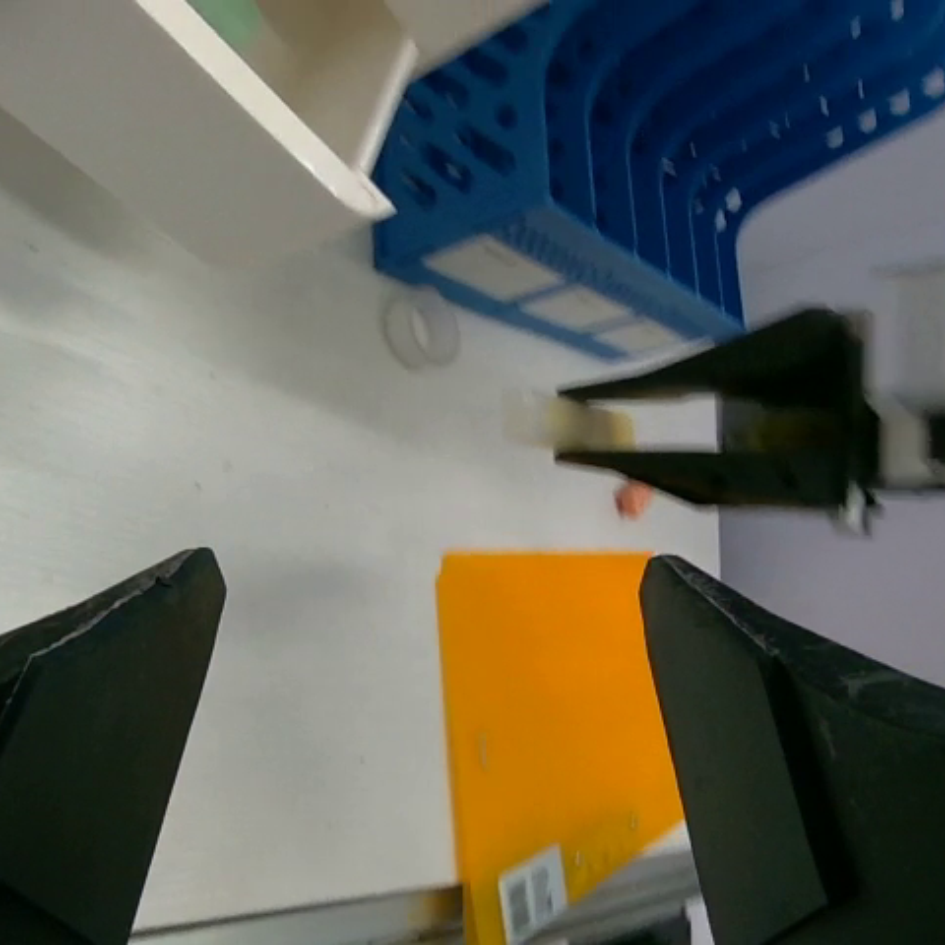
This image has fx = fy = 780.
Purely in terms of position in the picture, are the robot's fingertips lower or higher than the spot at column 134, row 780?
Higher

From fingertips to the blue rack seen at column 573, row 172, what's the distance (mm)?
About 368mm

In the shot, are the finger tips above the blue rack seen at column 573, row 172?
No

